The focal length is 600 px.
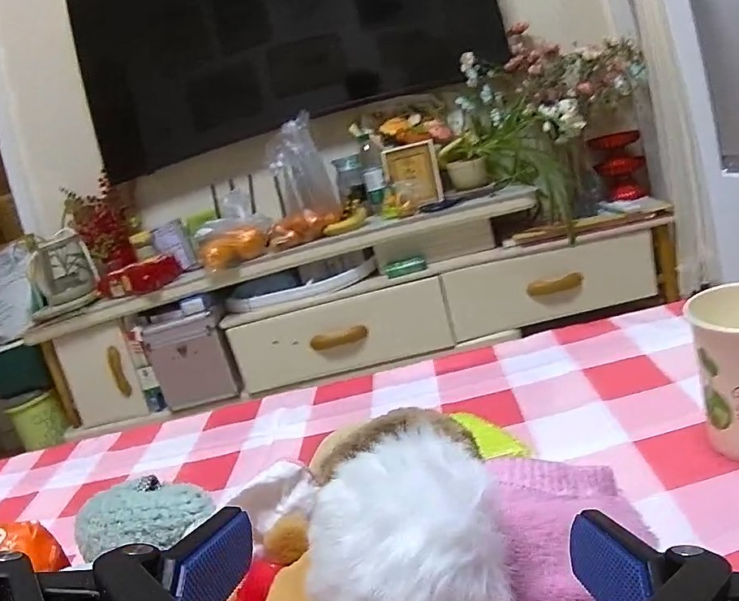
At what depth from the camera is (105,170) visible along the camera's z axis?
1511mm

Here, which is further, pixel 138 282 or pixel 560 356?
pixel 138 282

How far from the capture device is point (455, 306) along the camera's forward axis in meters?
1.313

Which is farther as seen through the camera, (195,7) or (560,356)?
(195,7)

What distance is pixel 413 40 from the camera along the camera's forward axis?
1.396 meters

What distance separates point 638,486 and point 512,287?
3.440ft

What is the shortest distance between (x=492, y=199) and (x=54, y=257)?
44.60 inches

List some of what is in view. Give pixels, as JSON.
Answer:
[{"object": "white fluffy pompom", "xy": [411, 555]}, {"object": "pink sock", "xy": [552, 533]}]

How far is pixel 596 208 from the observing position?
1.378m

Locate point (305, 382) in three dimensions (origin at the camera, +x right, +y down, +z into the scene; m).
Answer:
(-0.146, 0.184, 1.362)

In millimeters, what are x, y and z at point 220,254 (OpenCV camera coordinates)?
(-326, -104, 1297)

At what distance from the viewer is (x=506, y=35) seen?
1388mm

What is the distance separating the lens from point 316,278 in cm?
137.5

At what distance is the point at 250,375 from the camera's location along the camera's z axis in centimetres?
136.1

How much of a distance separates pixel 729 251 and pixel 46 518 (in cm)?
134.4

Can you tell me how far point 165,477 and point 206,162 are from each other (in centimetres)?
125.1

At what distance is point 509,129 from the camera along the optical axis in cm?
136.0

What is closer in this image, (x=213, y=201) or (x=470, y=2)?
(x=470, y=2)
